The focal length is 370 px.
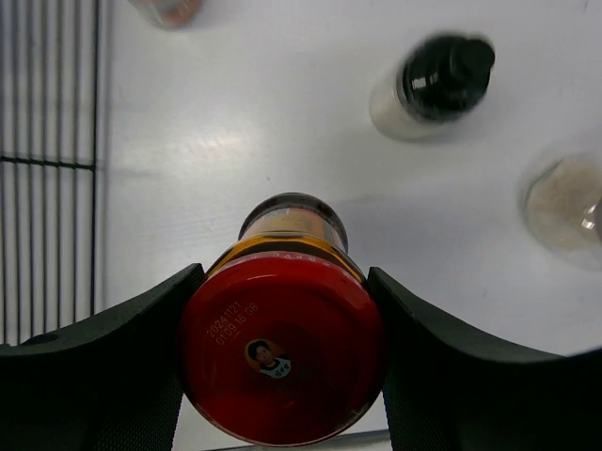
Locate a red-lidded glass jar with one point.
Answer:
(282, 362)

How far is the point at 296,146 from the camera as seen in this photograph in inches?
13.68

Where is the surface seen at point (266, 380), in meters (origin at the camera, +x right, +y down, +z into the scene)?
(-0.009, 0.043, 0.103)

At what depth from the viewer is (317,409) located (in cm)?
10.5

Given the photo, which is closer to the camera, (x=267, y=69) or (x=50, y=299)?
(x=267, y=69)

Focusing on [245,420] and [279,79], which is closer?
[245,420]

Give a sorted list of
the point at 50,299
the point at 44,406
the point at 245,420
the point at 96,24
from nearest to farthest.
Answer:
the point at 44,406 → the point at 245,420 → the point at 96,24 → the point at 50,299

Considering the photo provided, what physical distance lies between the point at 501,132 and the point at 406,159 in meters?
0.092

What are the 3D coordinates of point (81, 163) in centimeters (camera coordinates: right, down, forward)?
(-20.9, -6.1, 35.0)

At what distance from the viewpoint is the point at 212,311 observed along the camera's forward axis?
0.099 m

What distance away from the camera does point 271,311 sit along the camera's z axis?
3.82 inches

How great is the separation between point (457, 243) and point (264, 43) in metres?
0.263

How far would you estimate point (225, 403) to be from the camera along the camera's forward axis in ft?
0.346

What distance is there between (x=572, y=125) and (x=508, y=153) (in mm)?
64

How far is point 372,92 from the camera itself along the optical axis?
1.105ft

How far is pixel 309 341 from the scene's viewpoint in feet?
0.325

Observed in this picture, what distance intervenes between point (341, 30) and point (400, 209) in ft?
0.568

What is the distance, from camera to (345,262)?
0.114m
